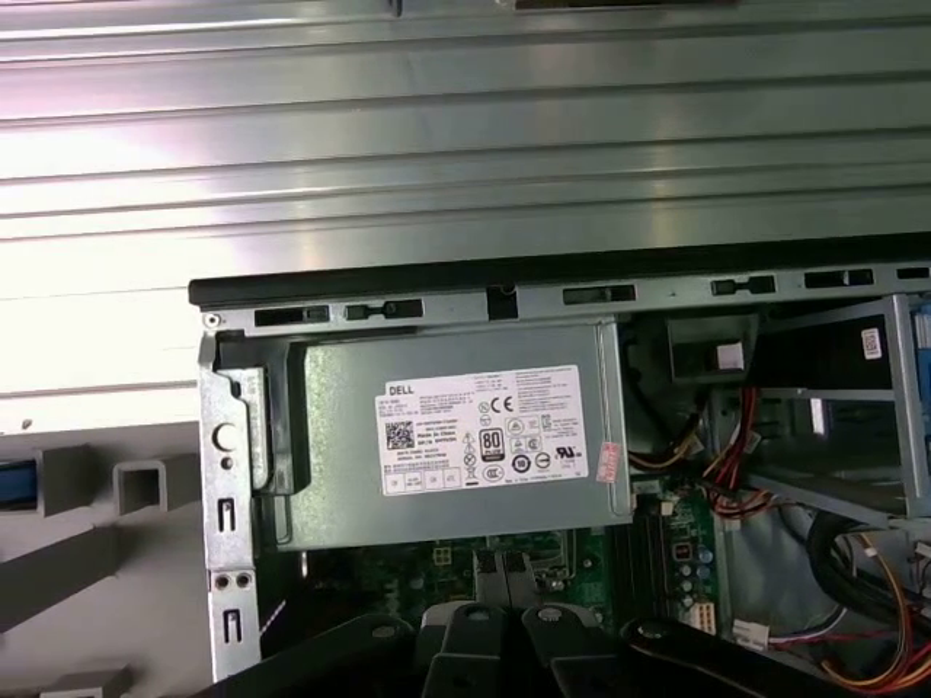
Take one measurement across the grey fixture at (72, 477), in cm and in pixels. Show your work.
Physical span: about 3.7 cm
Edges: (69, 446), (75, 507)
Apparent span = sqrt((75 - 69)^2 + (507 - 446)^2) = 61 px
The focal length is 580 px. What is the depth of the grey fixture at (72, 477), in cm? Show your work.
Depth = focal length * physical span / apparent span = 580 * 3.7 / 61 = 35.2 cm
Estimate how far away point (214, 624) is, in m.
0.20
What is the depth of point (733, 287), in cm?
21.2
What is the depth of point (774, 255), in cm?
21.2
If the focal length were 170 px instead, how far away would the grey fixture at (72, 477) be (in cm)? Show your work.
Depth = focal length * physical span / apparent span = 170 * 3.7 / 61 = 10.3 cm
